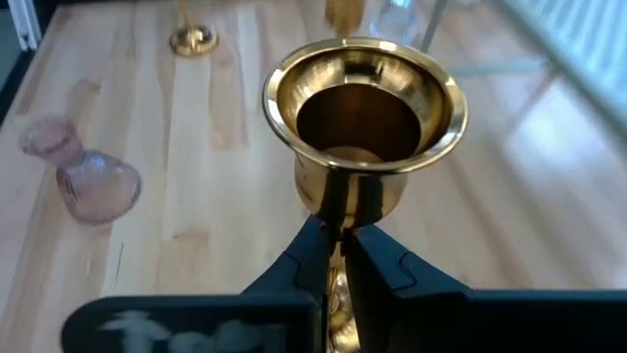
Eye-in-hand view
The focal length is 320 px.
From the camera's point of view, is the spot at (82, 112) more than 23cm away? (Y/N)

Y.

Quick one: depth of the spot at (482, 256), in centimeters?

Roughly 29.5cm.

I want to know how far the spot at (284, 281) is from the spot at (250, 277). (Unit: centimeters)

Roughly 23.2cm.

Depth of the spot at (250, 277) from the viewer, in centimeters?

Roughly 27.8cm.

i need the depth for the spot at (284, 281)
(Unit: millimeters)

Roughly 62mm.

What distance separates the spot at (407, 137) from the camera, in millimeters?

Roughly 95mm.

